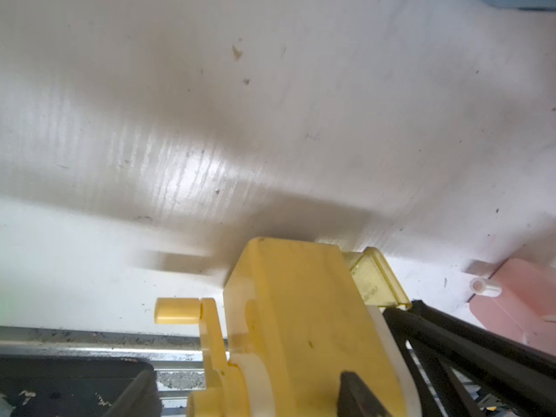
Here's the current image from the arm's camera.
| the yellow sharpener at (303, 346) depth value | 10.4 centimeters |
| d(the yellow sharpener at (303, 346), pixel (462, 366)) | 7.2 centimeters |
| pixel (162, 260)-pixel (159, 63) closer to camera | pixel (159, 63) |
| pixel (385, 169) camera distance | 15.5 centimeters |
